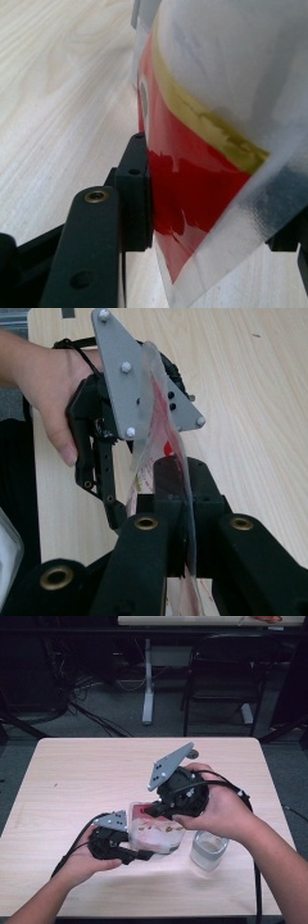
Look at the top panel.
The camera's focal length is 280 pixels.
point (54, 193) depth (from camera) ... 193 mm.
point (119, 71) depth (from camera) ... 274 mm.
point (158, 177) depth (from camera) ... 84 mm.
